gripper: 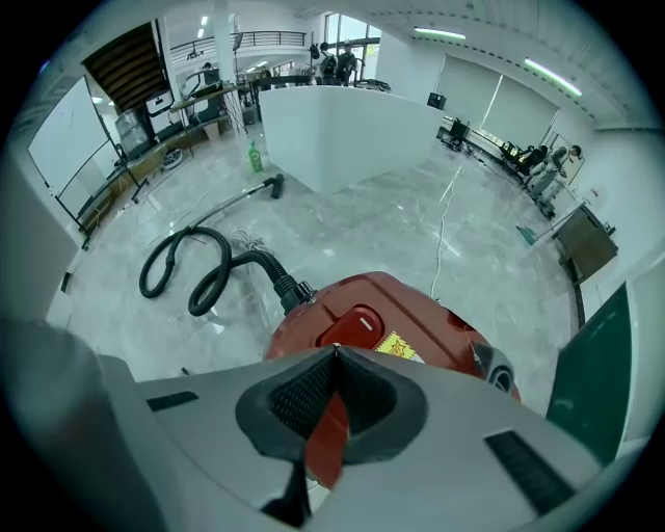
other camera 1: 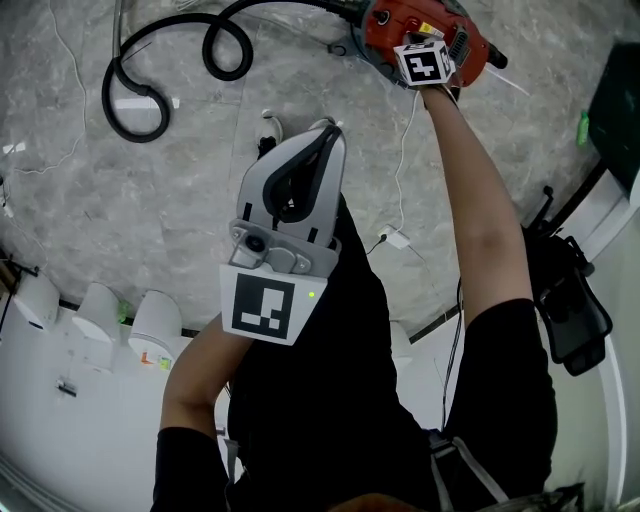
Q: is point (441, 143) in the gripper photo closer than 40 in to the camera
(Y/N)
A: N
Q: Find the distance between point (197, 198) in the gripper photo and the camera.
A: It's about 35.9 in away.
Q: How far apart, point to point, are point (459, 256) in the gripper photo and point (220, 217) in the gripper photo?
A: Best guess: 55.4 in.
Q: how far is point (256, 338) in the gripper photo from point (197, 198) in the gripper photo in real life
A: Approximately 46.9 in.
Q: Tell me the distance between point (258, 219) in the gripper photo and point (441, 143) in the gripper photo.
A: I get 141.0 in.
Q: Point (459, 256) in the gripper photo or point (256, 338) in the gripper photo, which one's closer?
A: Point (256, 338) in the gripper photo sits closer.
